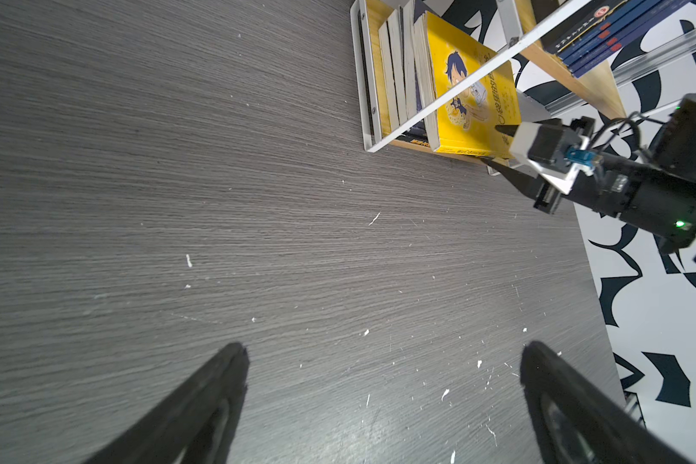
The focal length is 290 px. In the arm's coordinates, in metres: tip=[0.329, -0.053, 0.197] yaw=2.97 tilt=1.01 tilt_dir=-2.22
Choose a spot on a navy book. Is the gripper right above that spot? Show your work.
Navy book: at (666, 6)
Where the gripper would land: (245, 339)
Gap right in the picture ≈ 0.177 m
Gap up in the picture ≈ 0.198 m
Picture right, in the arm's axes = (cos(yaw), sin(yaw)) = (cos(2.97), sin(2.97)) = (-0.985, 0.171)
Picture up, in the arm's axes = (-sin(yaw), cos(yaw)) = (-0.171, -0.985)
Move = gap right * picture right + gap up * picture up = 0.177 * (-0.985, 0.171) + 0.198 * (-0.171, -0.985) = (-0.208, -0.165) m
Goal = tip + move = (0.329, -0.053) + (-0.208, -0.165) = (0.121, -0.218) m
Length of the move = sqrt((-0.208)^2 + (-0.165)^2) = 0.265 m
Lined up (within 0.02 m)? 0.265 >= 0.02, so no
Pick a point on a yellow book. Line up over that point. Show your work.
Yellow book: at (450, 54)
Where the gripper would land: (245, 339)
Gap right in the picture ≈ 0.153 m
Gap up in the picture ≈ 0.283 m
Picture right, in the arm's axes = (cos(yaw), sin(yaw)) = (cos(2.97), sin(2.97)) = (-0.985, 0.171)
Picture up, in the arm's axes = (-sin(yaw), cos(yaw)) = (-0.171, -0.985)
Move = gap right * picture right + gap up * picture up = 0.153 * (-0.985, 0.171) + 0.283 * (-0.171, -0.985) = (-0.199, -0.253) m
Goal = tip + move = (0.329, -0.053) + (-0.199, -0.253) = (0.130, -0.306) m
Length of the move = sqrt((-0.199)^2 + (-0.253)^2) = 0.322 m
Lined up to begin with (within 0.02 m)? 0.322 >= 0.02, so no
